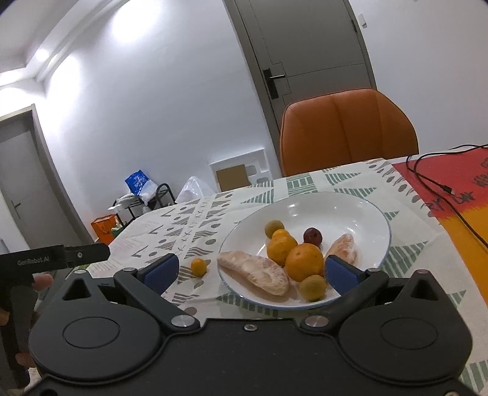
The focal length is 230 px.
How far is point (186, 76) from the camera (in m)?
1.54
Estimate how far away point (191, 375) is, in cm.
3.7
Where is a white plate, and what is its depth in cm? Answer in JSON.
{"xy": [360, 207], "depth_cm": 27.4}
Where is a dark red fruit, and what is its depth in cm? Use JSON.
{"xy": [313, 236], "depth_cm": 27.4}
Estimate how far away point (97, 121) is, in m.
1.80
